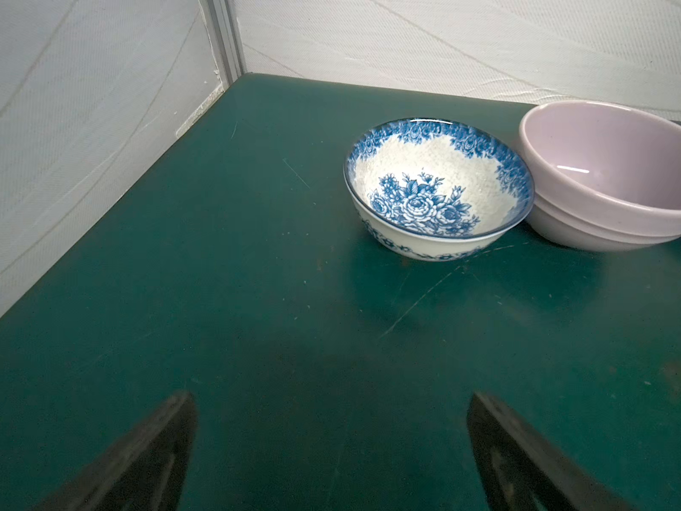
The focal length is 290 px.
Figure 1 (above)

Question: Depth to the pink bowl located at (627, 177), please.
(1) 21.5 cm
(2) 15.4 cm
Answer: 1

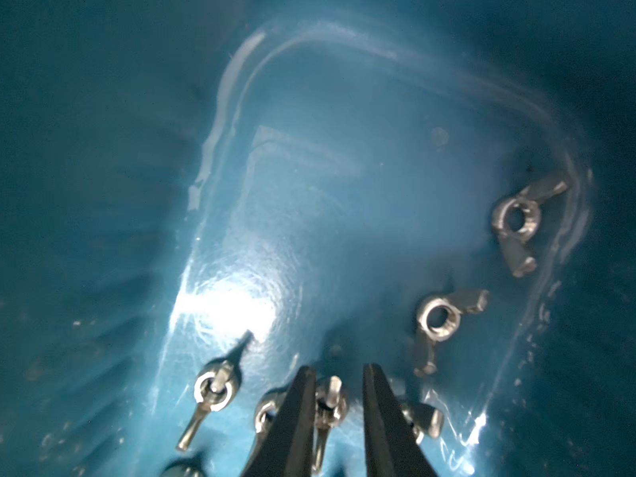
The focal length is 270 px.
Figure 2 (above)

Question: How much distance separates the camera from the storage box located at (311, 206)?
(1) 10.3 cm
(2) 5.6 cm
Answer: 1

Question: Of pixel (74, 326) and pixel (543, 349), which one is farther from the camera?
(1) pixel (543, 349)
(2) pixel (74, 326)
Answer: 1

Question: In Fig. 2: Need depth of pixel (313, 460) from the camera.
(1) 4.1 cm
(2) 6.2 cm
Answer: 2

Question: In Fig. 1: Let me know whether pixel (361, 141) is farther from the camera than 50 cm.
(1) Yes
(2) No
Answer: 2

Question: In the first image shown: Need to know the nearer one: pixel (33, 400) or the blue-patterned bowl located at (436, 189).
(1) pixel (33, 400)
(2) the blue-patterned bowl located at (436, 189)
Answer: 1

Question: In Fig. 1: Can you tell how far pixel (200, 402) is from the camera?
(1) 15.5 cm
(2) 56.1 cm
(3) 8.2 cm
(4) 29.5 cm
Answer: 1

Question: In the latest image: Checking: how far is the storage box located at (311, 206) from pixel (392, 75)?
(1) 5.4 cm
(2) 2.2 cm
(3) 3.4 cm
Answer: 1

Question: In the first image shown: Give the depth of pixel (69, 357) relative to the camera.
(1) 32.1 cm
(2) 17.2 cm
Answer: 2

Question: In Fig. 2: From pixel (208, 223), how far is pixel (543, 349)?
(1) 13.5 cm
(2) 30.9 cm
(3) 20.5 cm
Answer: 1

